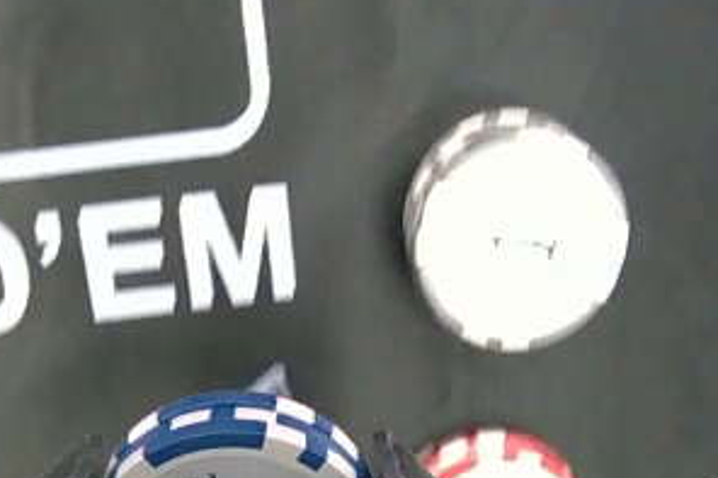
(1) To get the white chip at (x=515, y=209) onto the red-edged chip at (x=505, y=476), is the required image direction down or up?
Options: up | down
Solution: down
(2) Is a finger opening of 3cm wide enough for the white chip at (x=515, y=209)?
Options: Yes | No
Solution: No
(3) Determine whether the red-edged chip at (x=505, y=476) must move left or right to become horizontally centred in the image.
Options: right | left
Solution: left
